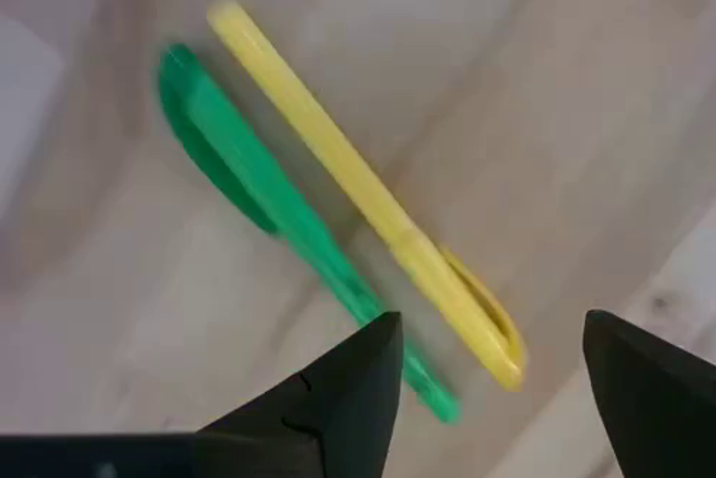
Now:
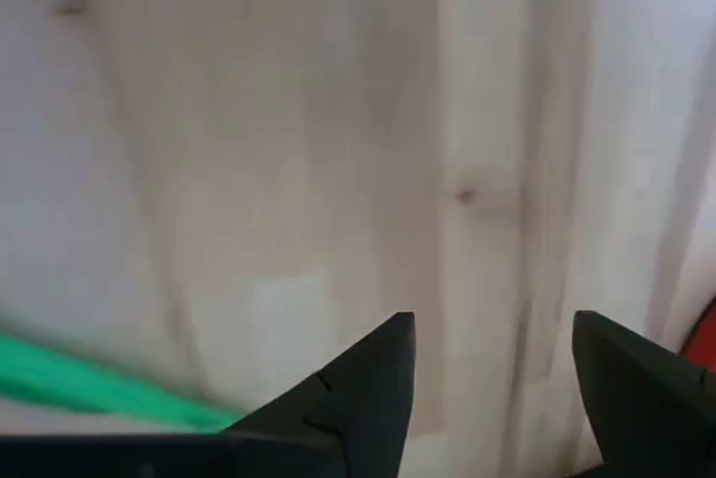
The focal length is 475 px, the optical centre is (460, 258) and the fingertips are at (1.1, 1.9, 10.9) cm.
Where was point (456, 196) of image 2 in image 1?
[652, 298]
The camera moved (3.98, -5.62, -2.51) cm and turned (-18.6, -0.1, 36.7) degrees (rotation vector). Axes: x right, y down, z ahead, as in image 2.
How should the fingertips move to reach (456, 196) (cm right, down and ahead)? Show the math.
Same point in image 1: (652, 298)
Lens distortion: small
Without the rotation = (652, 298) rotated by (18.6, 0.1, -36.7) degrees = (601, 18)
Disparity in y = 18 - 196 = -178 px
Pixels from centre = 18 - 258 = -240 px
Depth = (focal length * move down - pixels from centre * move ahead) / disparity = (475 * (-5.62) - (-240) * (-2.51)) / (-178) = (-2669.5 - 602.4) / (-178) = -3271.9 / (-178) = 18.4 cm
Right of the camera = (x - centre x) * depth / focal length = (456 - 460) * 18.4 / 475 = -0.2 cm
Down from the camera = (y - centre y) * depth / focal length = (196 - 258) * 18.4 / 475 = -2.4 cm
From the fingertips = (right, down, depth) - fingertips = (-0.2, -2.4, 18.4) - (1.1, 1.9, 10.9) = (-1.3, -4.3, 7.5) cm
Is that point where the fingertips would close? no
